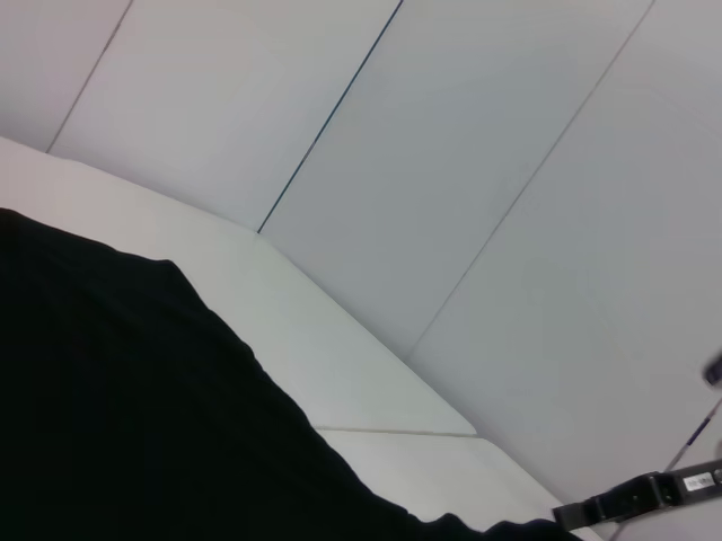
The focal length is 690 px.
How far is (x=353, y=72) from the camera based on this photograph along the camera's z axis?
1.16 m

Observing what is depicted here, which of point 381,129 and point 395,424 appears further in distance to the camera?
point 381,129

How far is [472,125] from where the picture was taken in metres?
1.06

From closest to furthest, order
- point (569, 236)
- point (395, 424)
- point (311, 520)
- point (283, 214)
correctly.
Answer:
point (311, 520)
point (395, 424)
point (569, 236)
point (283, 214)

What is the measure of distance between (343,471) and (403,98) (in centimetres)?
71.3

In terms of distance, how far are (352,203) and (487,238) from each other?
247 mm

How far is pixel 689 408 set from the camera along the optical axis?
0.85m

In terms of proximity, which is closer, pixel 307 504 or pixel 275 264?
pixel 307 504

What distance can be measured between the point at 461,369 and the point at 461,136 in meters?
0.36

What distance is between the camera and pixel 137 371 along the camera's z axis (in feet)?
1.73

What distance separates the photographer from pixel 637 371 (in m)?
0.89

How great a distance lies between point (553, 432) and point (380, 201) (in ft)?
1.46

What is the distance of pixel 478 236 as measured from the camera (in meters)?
1.03

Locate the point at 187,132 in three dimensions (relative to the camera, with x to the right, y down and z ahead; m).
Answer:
(-0.252, -0.217, 1.051)

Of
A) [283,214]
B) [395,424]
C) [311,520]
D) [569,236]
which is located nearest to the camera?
[311,520]

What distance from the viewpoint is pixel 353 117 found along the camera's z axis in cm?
116.5

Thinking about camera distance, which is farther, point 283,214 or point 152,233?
point 283,214

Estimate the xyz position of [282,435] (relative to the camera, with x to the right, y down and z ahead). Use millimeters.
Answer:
(-59, 136, 580)

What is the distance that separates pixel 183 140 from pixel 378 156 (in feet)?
1.02

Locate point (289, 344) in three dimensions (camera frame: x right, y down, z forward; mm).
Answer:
(-75, 82, 803)

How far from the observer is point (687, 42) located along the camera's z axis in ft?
3.00

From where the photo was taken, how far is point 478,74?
1.06m

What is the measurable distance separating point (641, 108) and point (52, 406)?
82.1cm
